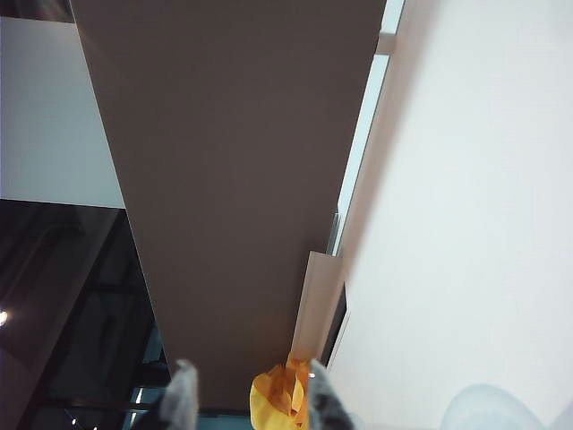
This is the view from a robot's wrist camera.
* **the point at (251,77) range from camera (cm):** 46.7
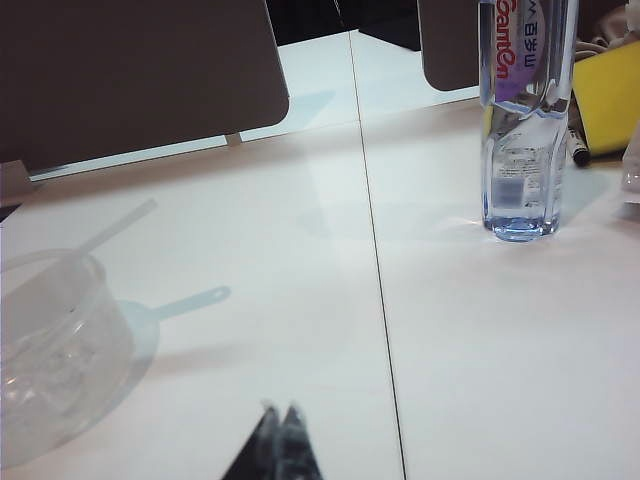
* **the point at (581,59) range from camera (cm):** 50.4
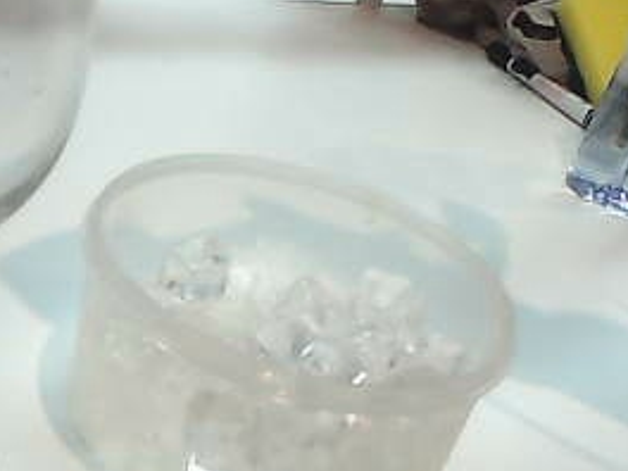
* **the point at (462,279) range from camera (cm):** 41.0
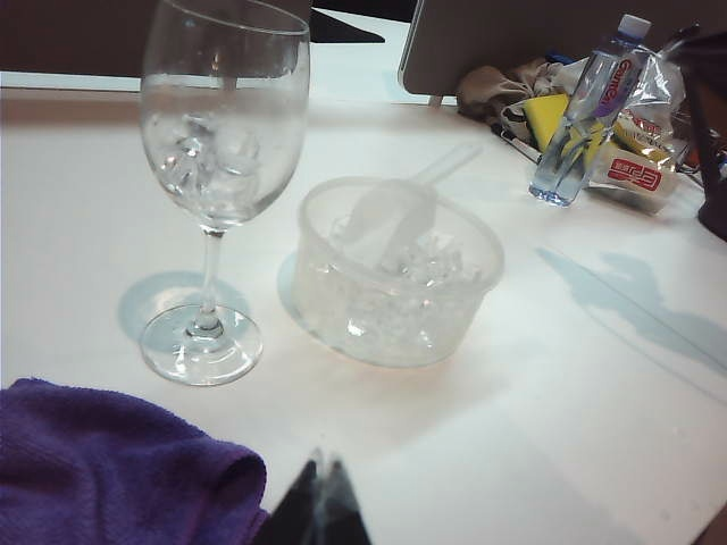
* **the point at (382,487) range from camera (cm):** 27.6
